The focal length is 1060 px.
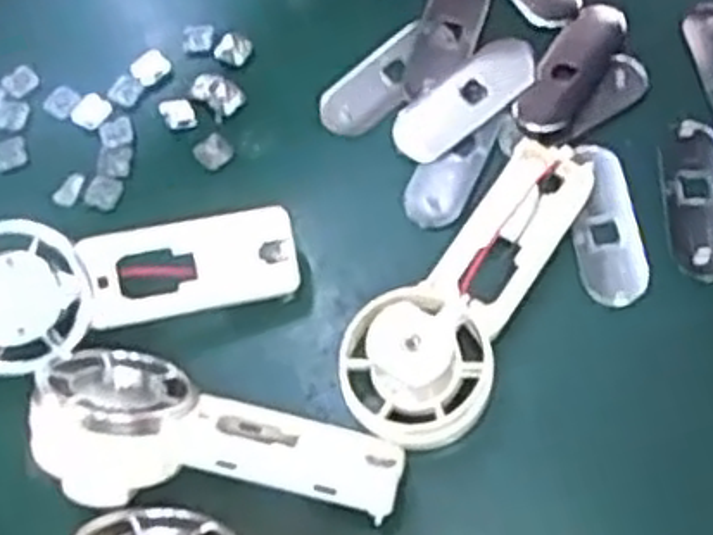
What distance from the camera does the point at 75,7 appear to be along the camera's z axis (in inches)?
14.22

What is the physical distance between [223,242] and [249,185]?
0.106 feet

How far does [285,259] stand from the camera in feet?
0.982

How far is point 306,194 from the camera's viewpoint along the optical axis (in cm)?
32.1

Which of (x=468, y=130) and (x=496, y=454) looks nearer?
(x=496, y=454)

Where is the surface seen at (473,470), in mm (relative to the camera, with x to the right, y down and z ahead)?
(32, 55, 284)

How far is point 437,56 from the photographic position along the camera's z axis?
1.096ft

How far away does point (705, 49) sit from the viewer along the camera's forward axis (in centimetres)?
32.1

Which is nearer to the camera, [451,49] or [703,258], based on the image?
[703,258]

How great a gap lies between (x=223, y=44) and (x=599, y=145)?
125 mm

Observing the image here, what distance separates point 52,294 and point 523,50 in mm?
158

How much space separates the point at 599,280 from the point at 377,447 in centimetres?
8.0

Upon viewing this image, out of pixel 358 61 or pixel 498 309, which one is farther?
pixel 358 61

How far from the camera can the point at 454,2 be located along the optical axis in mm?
342

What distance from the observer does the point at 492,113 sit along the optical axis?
32.2cm

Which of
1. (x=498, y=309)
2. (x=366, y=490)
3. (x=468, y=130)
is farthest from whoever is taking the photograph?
(x=468, y=130)

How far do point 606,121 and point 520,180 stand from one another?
0.037 meters

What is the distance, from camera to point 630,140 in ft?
1.029

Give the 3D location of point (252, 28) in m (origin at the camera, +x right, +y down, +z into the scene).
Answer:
(-0.034, -0.078, 0.348)

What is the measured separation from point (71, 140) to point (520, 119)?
0.462 ft

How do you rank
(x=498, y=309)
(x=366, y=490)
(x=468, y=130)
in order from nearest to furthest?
(x=366, y=490)
(x=498, y=309)
(x=468, y=130)

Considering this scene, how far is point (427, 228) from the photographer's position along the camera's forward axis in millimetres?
311

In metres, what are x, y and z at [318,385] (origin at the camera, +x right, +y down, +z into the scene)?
(-0.010, 0.032, 0.291)
